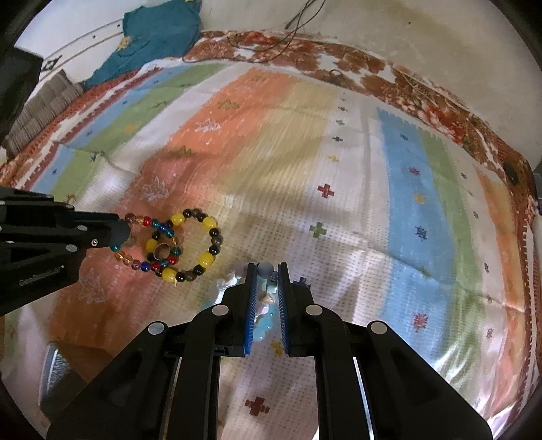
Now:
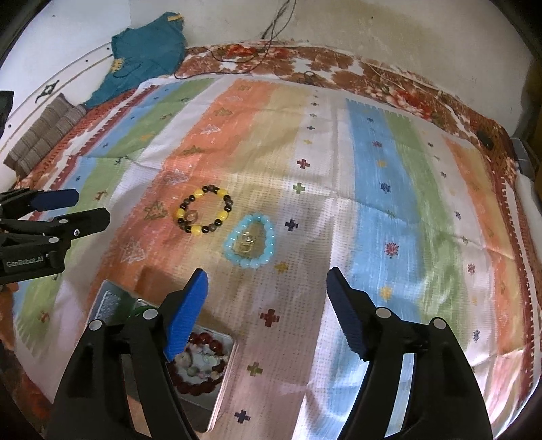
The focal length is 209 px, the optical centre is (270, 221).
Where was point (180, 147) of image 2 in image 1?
[167, 147]
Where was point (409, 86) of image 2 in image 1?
[442, 103]
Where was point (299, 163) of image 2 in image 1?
[320, 190]
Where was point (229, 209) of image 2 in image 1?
[215, 251]
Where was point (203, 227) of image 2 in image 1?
[178, 274]
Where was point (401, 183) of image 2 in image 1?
[438, 228]
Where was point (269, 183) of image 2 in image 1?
[276, 217]
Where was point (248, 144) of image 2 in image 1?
[254, 151]
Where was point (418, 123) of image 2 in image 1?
[451, 147]
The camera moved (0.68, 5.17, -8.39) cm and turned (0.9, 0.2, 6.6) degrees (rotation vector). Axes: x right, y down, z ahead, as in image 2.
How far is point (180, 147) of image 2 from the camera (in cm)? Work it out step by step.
In image 1: (167, 147)
Lens distortion: too large to triangulate
Estimated depth ≈ 33.7 cm
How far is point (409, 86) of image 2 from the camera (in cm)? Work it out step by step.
In image 1: (442, 103)
Lens distortion: too large to triangulate
Estimated depth ≈ 51.7 cm
